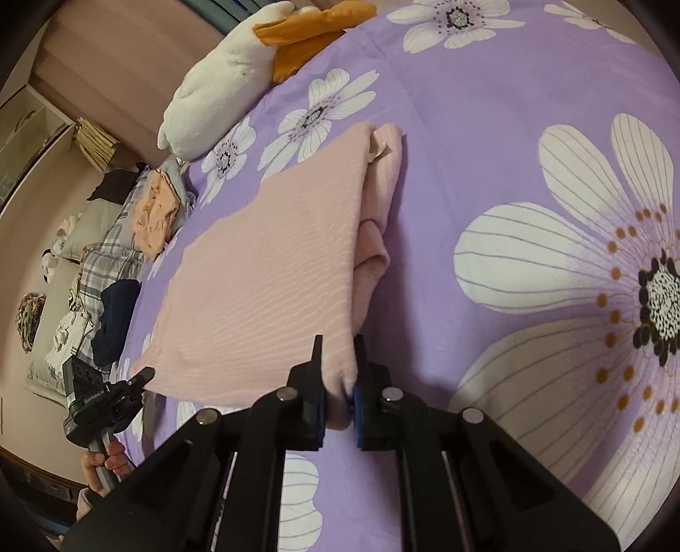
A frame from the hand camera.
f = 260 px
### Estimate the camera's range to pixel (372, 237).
Maybe 13.9 centimeters.

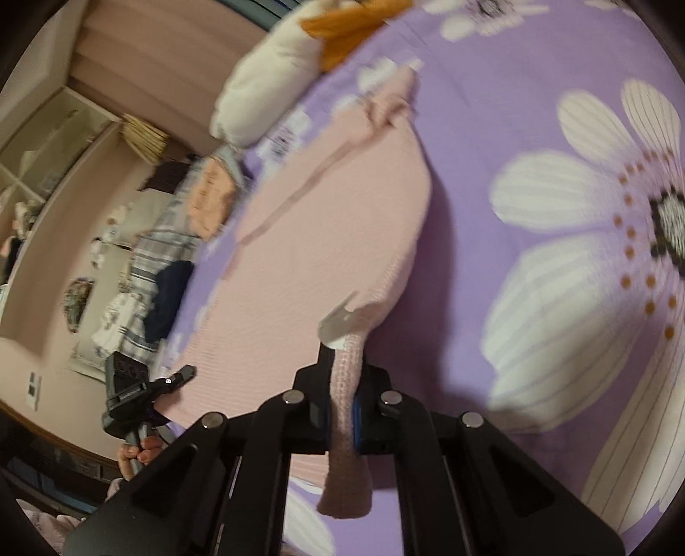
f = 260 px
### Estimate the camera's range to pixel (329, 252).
Maybe 22.9 centimeters.

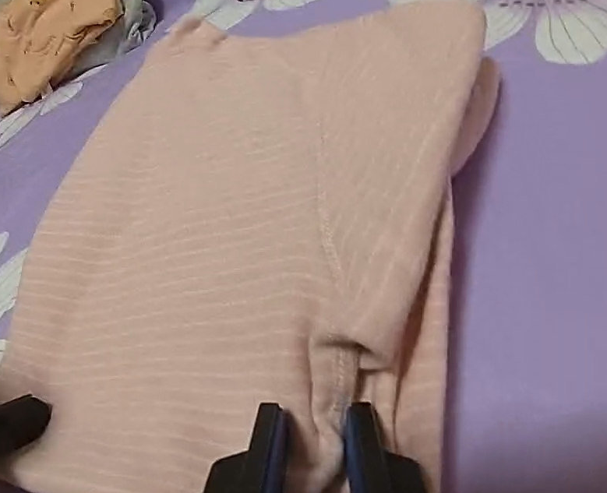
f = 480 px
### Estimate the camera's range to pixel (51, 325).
Maybe 17.6 centimeters.

